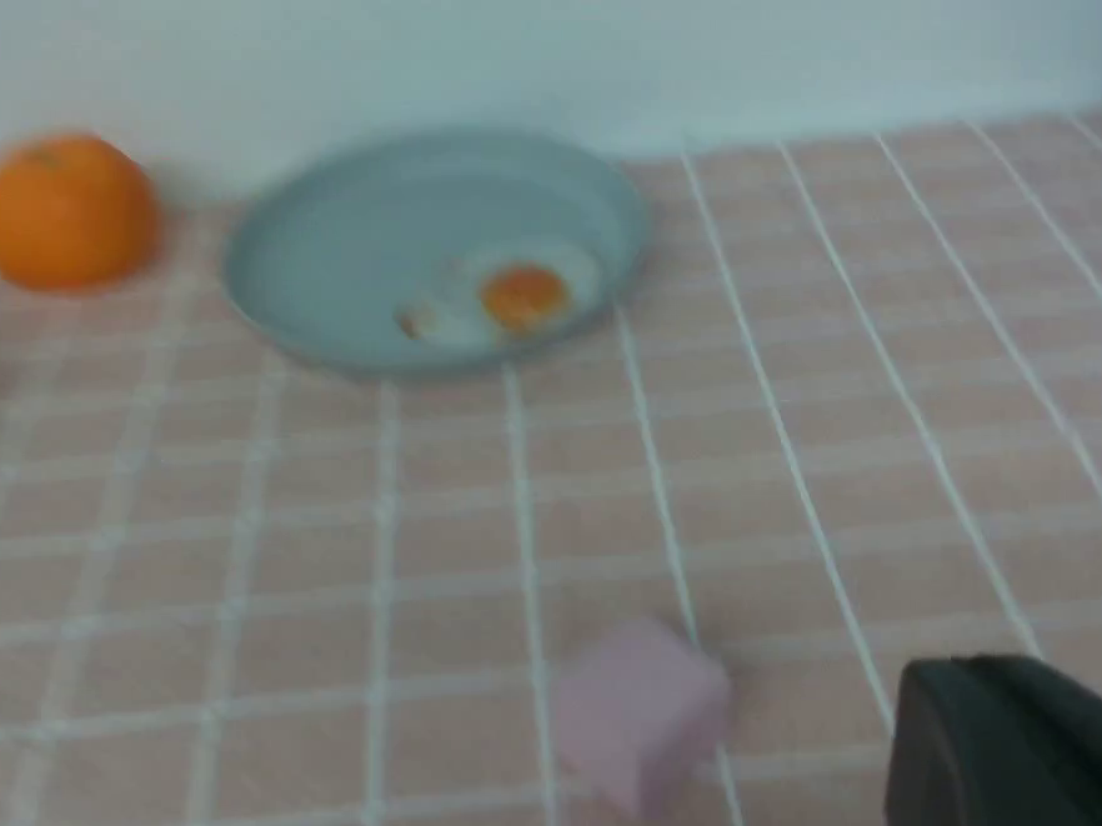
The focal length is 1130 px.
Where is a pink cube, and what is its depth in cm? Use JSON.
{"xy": [642, 689], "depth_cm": 28.7}
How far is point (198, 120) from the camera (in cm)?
55.2
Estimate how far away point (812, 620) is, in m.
0.343
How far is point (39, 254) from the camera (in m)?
0.489
